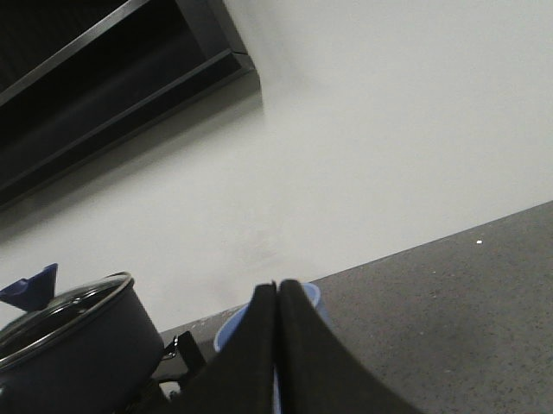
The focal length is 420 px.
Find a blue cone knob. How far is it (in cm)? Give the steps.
Position in the image: (31, 293)
Endpoints: (27, 280), (42, 309)
Size in the image = sqrt((42 - 27)**2 + (309 - 280)**2) = 33 px
Actual size ~ 3.2 cm
Depth = focal length * actual size / size in the image = 420 * 3.2 / 33 = 40.7 cm
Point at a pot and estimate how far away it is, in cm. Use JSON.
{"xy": [79, 354], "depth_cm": 36.0}
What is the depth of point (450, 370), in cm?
31.6
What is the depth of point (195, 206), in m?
0.633
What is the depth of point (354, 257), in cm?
58.9
